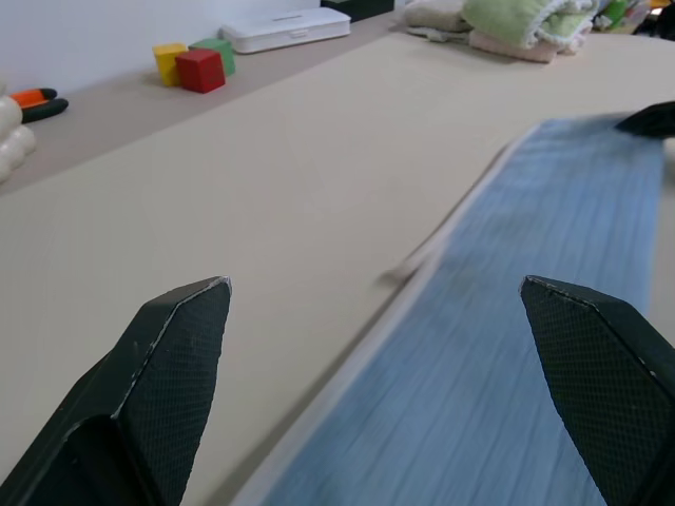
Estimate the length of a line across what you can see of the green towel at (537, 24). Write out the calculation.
Physical span ≈ 16.8 cm
Endpoints: (469, 24), (590, 24)
Span in pixels = 590 − 469 = 121 px
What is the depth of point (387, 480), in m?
0.150
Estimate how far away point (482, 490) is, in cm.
15.1
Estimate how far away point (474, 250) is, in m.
0.248
